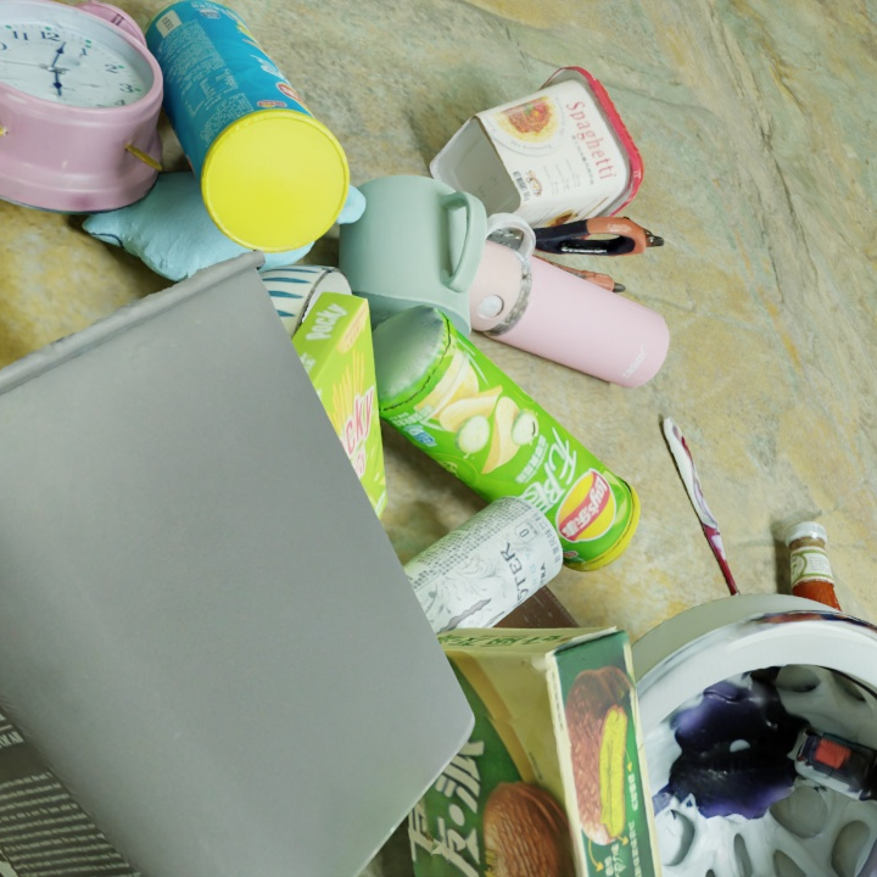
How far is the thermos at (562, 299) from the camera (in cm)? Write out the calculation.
Edge pixels: (477, 268), (669, 344)
Physical size parallel to the image plane ≈ 15.1 cm
Size in pixels = √((669 - 477)² + (344 - 268)²) = 206 px
Focal length ≈ 1120 px
Depth = focal length × physical size / size in pixels = 1120 × 15.1 / 206 = 82.1 cm
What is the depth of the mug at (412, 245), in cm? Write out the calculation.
Edge pixels: (377, 178), (377, 324)
Physical size parallel to the image plane ≈ 9.2 cm
Size in pixels = 324 - 178 = 146 px
Depth = focal length × physical size / size in pixels = 1120 × 9.2 / 146 = 70.6 cm
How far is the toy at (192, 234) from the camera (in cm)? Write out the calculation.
Edge pixels: (82, 224), (365, 202)
Physical size parallel to the image plane ≈ 16.5 cm
Size in pixels = √((365 - 82)² + (224 - 202)²) = 284 px
Depth = focal length × physical size / size in pixels = 1120 × 16.5 / 284 = 65.1 cm
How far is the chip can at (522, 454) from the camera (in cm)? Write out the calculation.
Edge pixels: (375, 326), (619, 556)
Physical size parallel to the image plane ≈ 20.7 cm
Size in pixels = √((619 - 375)² + (556 - 326)²) = 335 px
Depth = focal length × physical size / size in pixels = 1120 × 20.7 / 335 = 69.2 cm
